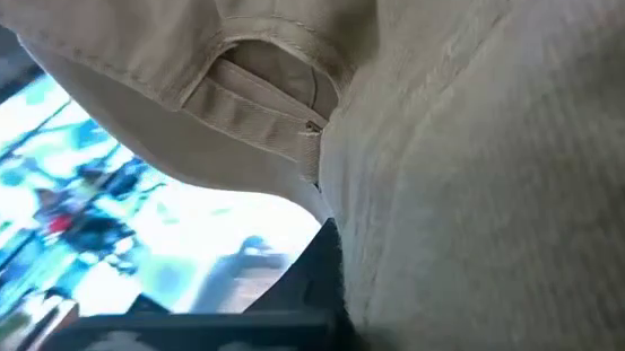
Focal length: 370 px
what depth is pixel 59,348 at
(in m)

0.035

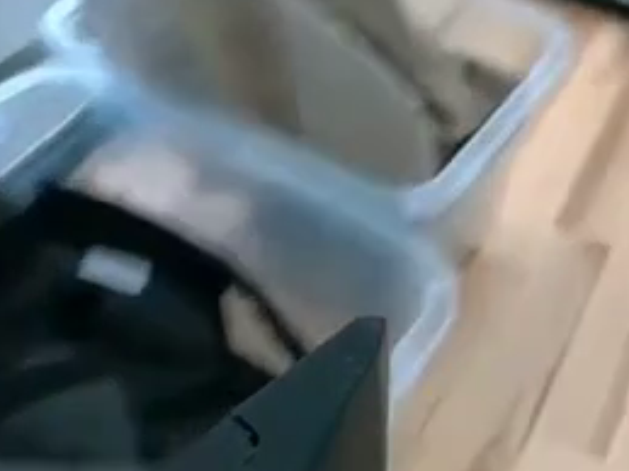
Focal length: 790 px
what depth is pixel 622,15 at
(in m)

0.768

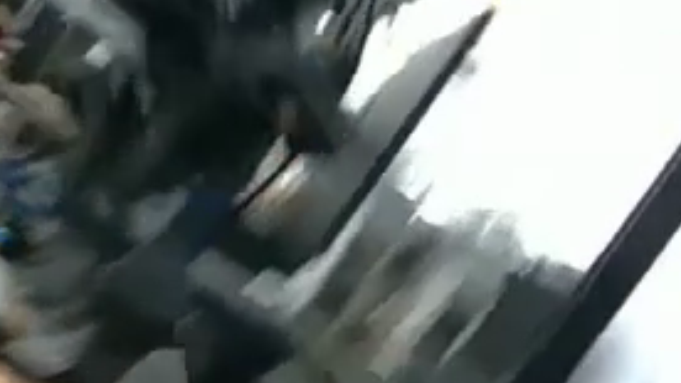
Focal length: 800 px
what depth is pixel 99,107 at
(in m)

0.394

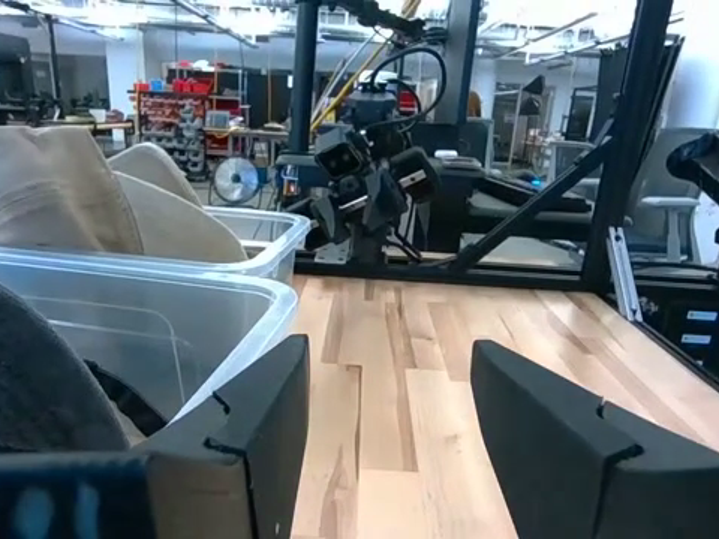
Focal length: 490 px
what depth is pixel 468,178 at
(in m)

1.186

